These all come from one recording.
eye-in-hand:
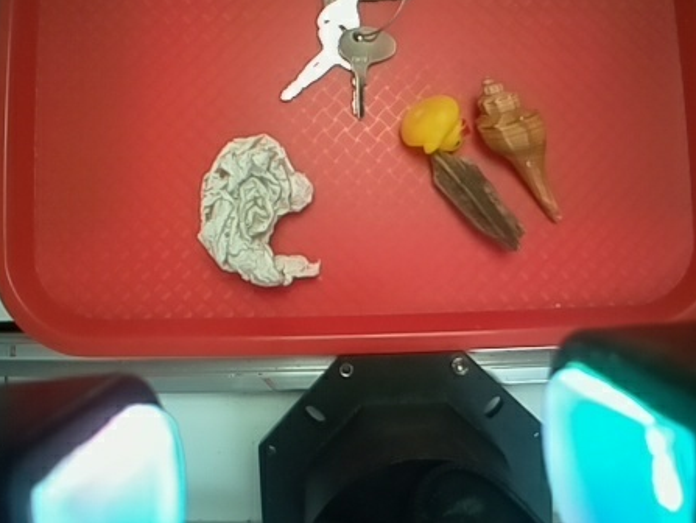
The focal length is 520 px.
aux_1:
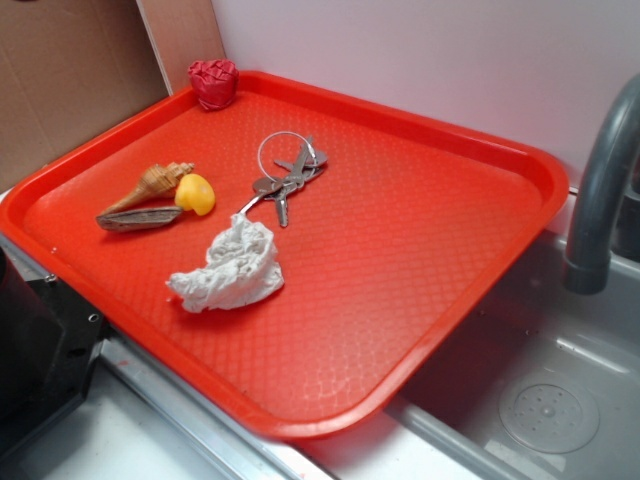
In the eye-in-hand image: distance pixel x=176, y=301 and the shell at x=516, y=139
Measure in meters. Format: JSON {"value_m": 0.212}
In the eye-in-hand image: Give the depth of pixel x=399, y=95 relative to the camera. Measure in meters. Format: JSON {"value_m": 0.293}
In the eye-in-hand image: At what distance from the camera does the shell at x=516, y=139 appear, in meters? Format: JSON {"value_m": 0.277}
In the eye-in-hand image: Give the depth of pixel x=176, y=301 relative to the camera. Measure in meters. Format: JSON {"value_m": 0.298}
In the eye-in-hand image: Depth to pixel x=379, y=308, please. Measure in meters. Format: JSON {"value_m": 0.295}
